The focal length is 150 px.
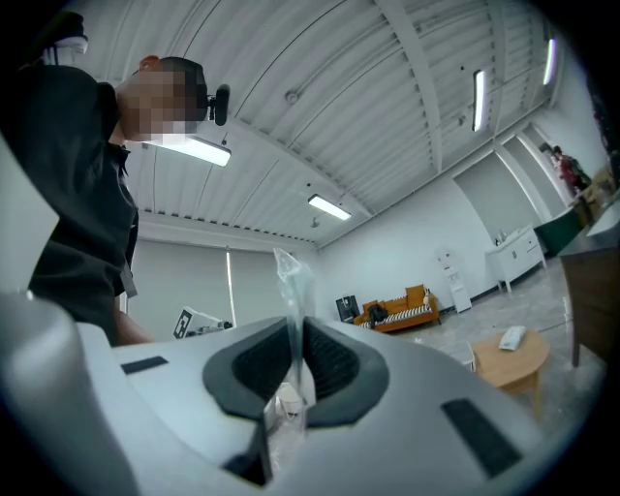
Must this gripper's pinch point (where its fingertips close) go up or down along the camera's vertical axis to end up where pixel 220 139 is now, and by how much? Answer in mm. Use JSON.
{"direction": "up", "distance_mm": 1293}

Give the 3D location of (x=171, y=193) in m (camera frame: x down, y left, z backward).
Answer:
(-0.813, 1.985, -1.698)

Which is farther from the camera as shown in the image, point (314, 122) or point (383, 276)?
point (383, 276)

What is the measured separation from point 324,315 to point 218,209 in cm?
358.4

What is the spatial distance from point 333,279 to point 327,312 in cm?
99.8

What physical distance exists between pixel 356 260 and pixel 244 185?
3.291 m

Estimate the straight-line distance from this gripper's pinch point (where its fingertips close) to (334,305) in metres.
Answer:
4.475

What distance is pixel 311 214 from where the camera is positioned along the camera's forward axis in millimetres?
3232

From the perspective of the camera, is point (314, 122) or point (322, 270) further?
point (322, 270)

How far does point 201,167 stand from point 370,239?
3891 mm

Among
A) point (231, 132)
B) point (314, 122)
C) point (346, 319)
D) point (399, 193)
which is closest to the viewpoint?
point (231, 132)

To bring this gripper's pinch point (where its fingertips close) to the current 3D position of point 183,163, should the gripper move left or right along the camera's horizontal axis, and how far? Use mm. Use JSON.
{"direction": "left", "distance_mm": 1511}

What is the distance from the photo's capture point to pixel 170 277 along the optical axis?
196.1 centimetres

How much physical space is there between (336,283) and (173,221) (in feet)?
13.965

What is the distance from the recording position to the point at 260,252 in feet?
11.400

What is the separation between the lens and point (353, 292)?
3.848 metres

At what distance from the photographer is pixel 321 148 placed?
5.904 feet

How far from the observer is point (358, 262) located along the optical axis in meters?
3.861

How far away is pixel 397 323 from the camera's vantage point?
2391 millimetres

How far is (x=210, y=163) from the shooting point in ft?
5.097

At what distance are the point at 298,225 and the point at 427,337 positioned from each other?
342.8 centimetres

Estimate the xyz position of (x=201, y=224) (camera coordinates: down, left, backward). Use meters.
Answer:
(-0.430, 1.923, -2.450)

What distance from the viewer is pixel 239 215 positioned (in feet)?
8.692

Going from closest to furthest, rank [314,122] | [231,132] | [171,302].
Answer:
[231,132], [314,122], [171,302]

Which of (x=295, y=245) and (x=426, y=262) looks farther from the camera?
(x=295, y=245)

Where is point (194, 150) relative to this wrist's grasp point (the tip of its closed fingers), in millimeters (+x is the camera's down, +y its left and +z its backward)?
(-980, 1039, -954)

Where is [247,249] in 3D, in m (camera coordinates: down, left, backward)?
(0.060, 1.258, -3.196)
